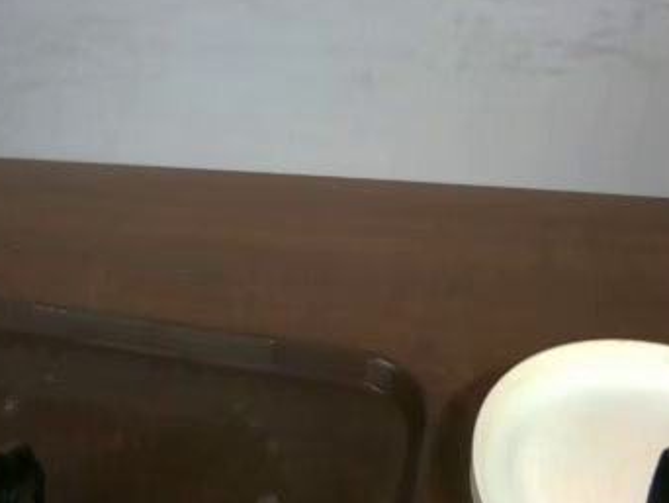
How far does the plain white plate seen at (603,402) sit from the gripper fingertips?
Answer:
11.4 in.
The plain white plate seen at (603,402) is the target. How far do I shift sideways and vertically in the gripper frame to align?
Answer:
5.5 in right; 5.8 in down.
